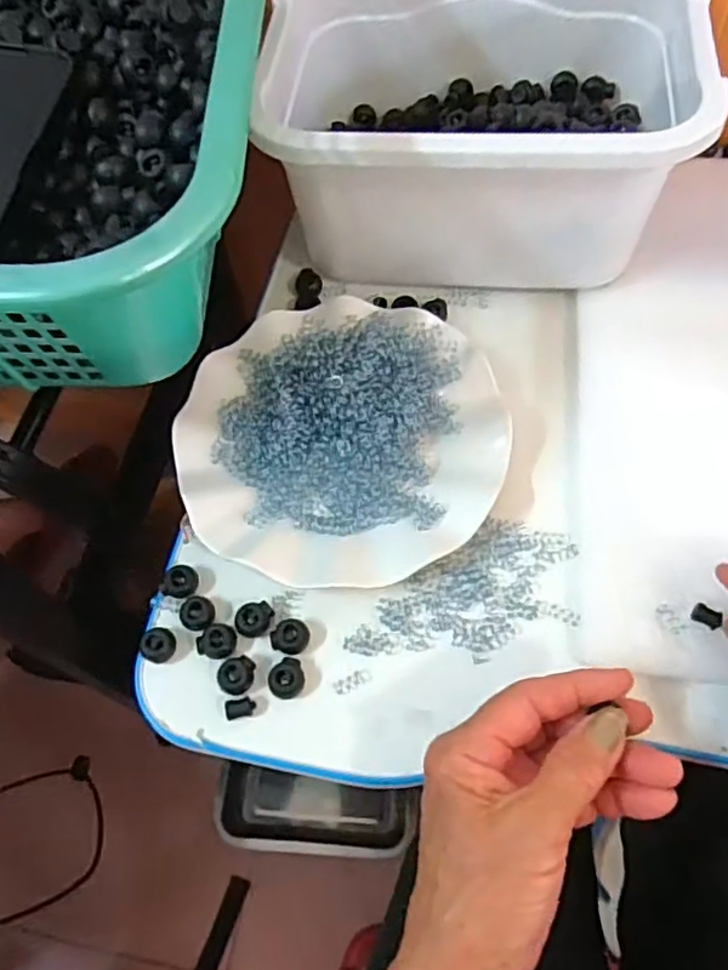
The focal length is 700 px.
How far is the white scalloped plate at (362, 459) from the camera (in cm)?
40.0
